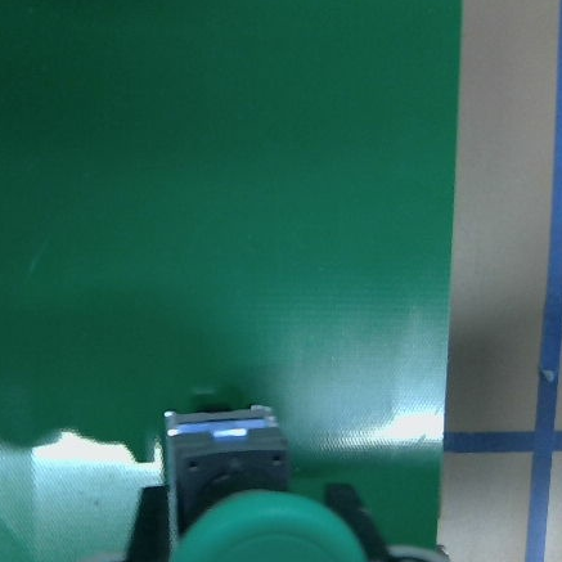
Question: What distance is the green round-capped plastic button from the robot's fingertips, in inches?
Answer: About 1.9 inches.

